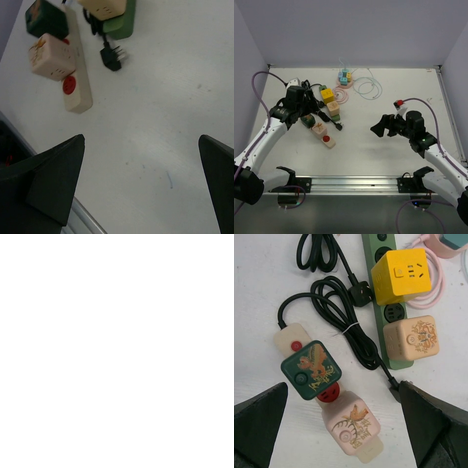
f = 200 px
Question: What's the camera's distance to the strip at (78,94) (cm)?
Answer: 35.6

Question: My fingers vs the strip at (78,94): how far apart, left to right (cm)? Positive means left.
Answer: +11.5

